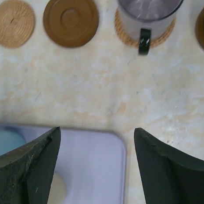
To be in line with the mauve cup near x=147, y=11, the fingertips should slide 8.7 centimeters to the right.
